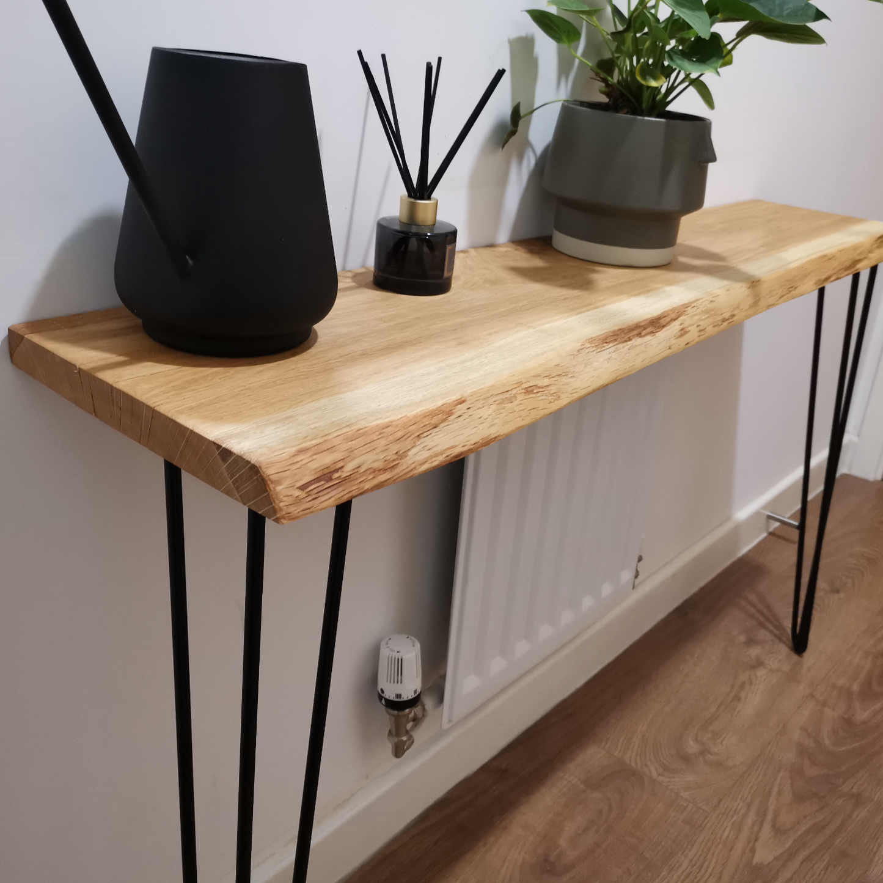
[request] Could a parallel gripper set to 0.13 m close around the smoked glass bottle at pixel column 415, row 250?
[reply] Yes
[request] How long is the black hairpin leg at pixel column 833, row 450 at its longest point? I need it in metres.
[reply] Around 0.61 m
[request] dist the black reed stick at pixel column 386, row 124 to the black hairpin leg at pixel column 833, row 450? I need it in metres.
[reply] Around 1.09 m
